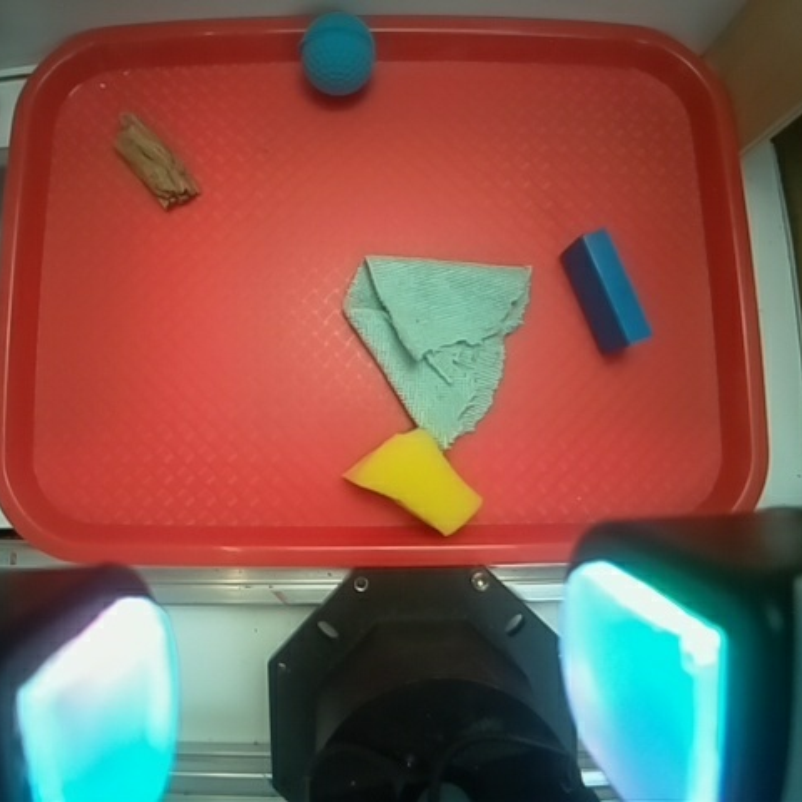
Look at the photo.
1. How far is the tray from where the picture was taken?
I'd estimate 29.0 cm.
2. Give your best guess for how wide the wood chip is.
Just about 2.4 cm.
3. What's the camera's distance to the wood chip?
I'd say 29.1 cm.
